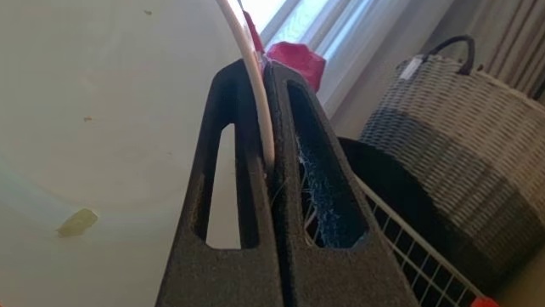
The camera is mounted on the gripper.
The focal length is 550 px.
> closer to camera: the wicker basket near (478, 145) or the surface at (405, 21)?
The wicker basket near (478, 145).
> Compute the depth of the surface at (433, 227) in camera coordinates. (in cm) No need to be exact.
93 cm.
> The surface at (542, 63) is how far from the camera? (in cm) No need to be exact.
133 cm.
> The wicker basket near (478, 145) to the surface at (405, 21), how far? (in cm) No need to be exact.
45 cm.
> How much distance separates the camera from the surface at (473, 197)? (in cm) No need to be exact.
97 cm.
> Out of the surface at (508, 8) and the surface at (452, 95), which one is the farther away?
The surface at (508, 8).
> How far off is the surface at (391, 139) from whoever took this picture? (in cm) No need to be exact.
105 cm.
> Between the surface at (452, 95) and the surface at (433, 227), what's the distance? (in cm) No need to be exact.
24 cm.
